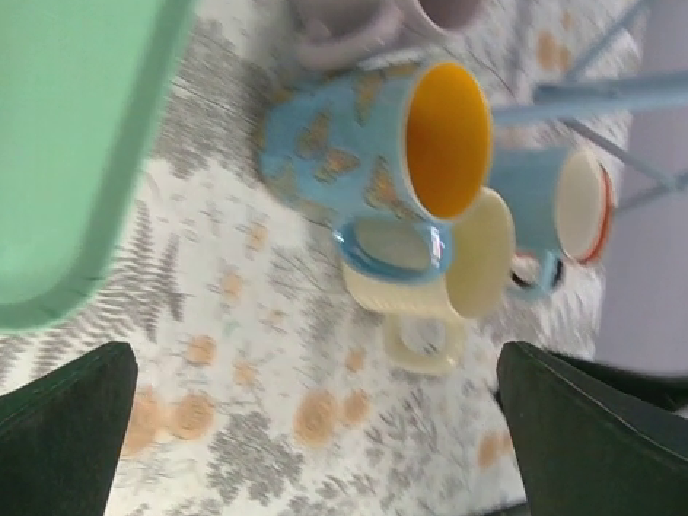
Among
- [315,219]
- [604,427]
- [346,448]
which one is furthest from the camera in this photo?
[346,448]

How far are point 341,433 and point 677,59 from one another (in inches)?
27.03

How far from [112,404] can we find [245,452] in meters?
0.29

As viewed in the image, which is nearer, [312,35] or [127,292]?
[127,292]

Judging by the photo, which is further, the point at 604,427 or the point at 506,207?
the point at 506,207

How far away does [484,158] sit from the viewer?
1.168ft

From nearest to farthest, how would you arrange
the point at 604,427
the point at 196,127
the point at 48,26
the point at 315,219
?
the point at 604,427 < the point at 48,26 < the point at 196,127 < the point at 315,219

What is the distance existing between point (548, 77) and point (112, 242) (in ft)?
1.65

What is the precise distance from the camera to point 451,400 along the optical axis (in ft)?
1.87

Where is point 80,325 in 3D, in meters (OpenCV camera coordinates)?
(-0.133, 0.034, 0.312)

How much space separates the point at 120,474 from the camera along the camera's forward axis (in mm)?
336

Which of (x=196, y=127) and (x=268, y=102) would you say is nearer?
(x=196, y=127)

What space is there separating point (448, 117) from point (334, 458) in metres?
0.26

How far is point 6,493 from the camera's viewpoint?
8.7 cm

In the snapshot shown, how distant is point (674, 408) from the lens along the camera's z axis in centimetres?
38.3

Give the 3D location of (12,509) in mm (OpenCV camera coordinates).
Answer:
(-48, 36, 89)

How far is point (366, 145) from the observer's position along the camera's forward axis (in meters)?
0.32

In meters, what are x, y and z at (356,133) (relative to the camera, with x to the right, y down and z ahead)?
(0.006, -0.063, 0.320)

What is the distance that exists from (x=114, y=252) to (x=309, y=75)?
0.550 feet

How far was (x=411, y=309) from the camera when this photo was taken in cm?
42.5

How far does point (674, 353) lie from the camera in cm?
79.7

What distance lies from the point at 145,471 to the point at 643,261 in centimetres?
70.9

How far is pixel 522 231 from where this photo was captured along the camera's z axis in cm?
45.7
